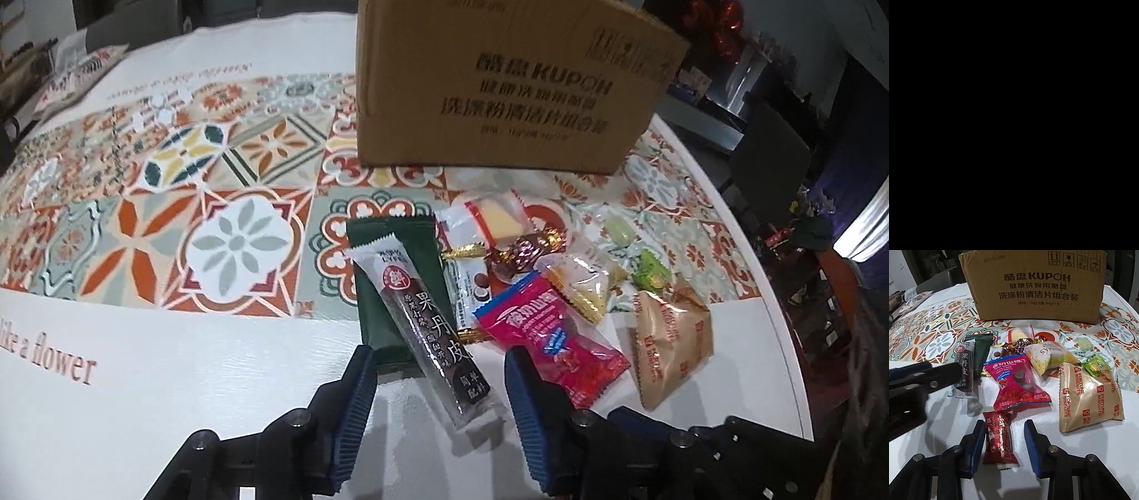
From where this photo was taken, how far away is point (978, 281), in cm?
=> 18.0 centimeters
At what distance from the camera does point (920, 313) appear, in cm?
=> 44.1 centimeters
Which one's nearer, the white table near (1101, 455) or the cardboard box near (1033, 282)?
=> the white table
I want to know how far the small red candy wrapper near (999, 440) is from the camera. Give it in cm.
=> 11.1 centimeters
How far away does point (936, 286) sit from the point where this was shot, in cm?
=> 68.3 centimeters
